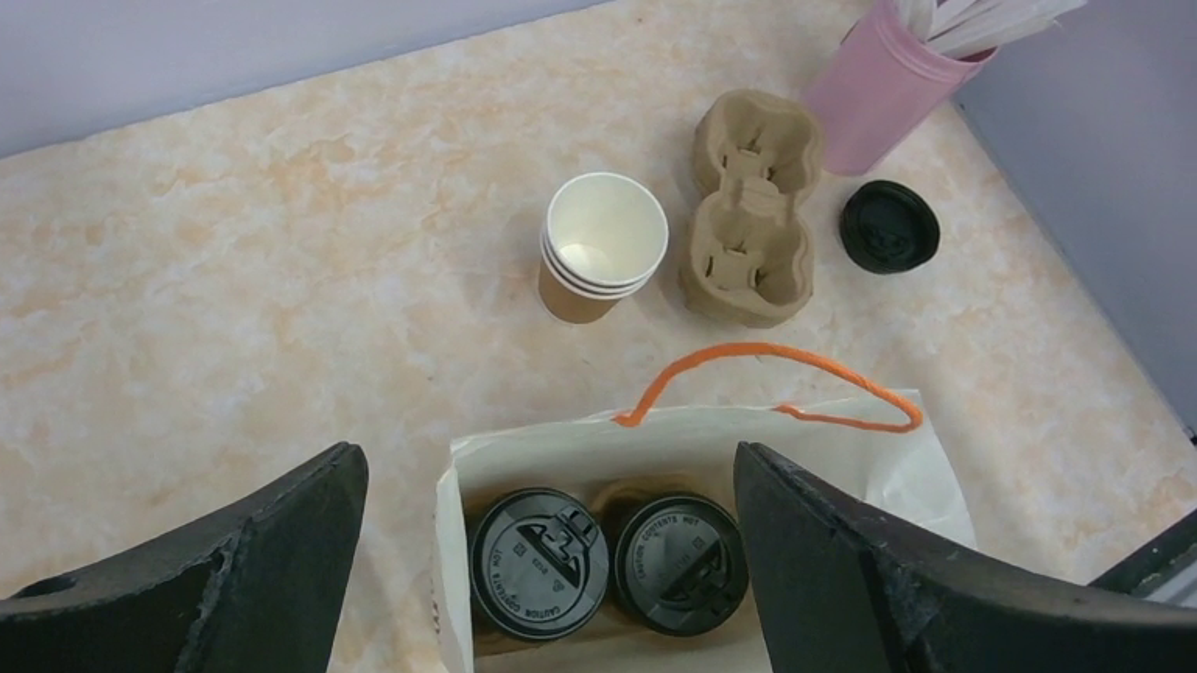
- the black lid at (888, 218) measured width: 9.1 cm
